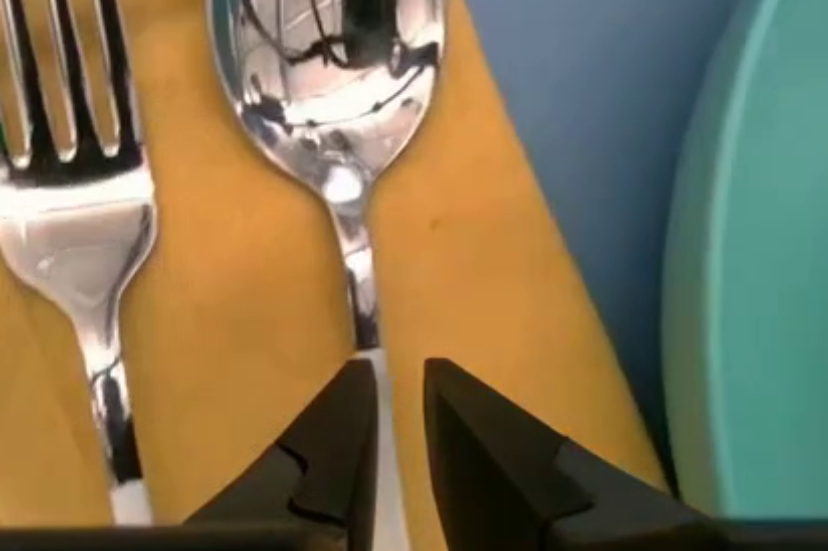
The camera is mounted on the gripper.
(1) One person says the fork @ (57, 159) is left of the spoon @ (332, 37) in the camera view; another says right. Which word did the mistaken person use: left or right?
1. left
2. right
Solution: 2. right
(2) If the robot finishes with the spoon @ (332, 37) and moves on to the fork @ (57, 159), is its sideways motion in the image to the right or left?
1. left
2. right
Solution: 1. left
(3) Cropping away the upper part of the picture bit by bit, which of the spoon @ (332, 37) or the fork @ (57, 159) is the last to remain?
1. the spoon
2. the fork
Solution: 2. the fork
